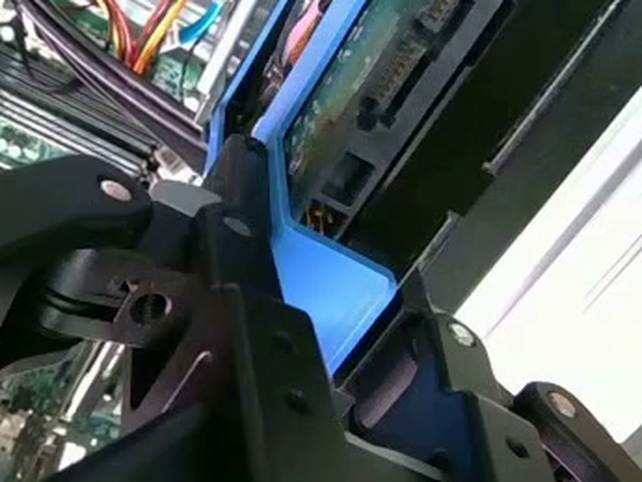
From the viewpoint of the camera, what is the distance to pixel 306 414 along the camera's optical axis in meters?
0.08

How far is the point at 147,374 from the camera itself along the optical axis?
10.7 centimetres

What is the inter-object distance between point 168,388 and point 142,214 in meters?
0.03

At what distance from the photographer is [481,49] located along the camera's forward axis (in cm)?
13.3

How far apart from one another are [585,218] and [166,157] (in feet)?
0.77

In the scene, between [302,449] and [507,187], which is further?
[507,187]

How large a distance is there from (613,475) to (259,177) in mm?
78

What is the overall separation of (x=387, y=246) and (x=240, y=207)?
0.03m

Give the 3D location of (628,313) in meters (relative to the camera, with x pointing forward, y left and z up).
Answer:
(0.462, -0.185, -0.044)

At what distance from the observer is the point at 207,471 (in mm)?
76

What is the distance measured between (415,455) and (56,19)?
0.776 feet

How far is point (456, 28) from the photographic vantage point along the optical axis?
0.431ft

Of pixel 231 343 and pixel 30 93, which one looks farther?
pixel 30 93

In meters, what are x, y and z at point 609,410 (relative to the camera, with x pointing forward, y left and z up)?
(0.499, -0.189, -0.112)

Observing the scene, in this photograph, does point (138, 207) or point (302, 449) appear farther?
point (138, 207)

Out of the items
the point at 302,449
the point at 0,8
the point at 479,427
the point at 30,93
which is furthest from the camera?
the point at 30,93

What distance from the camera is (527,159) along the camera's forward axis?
0.708 feet

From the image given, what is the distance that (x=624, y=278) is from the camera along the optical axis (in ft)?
1.47

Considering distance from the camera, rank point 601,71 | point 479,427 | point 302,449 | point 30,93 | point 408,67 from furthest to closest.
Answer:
point 30,93, point 601,71, point 408,67, point 479,427, point 302,449

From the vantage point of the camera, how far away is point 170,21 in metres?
0.29

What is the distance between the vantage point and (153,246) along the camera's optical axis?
0.370 feet

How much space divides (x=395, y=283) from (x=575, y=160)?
10.7 centimetres

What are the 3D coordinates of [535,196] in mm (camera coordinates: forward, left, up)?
(222, -62, 13)
